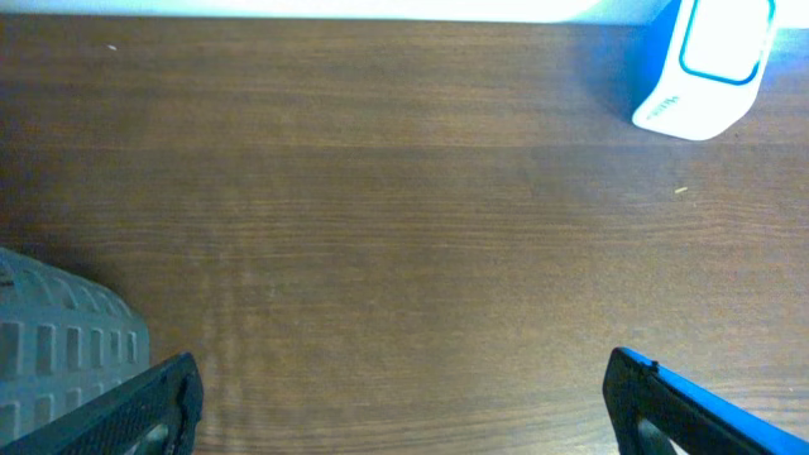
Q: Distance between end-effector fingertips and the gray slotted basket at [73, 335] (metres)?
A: roughly 0.234 meters
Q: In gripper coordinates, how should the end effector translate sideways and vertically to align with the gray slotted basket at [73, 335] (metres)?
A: left 0.189 meters, then down 0.085 meters
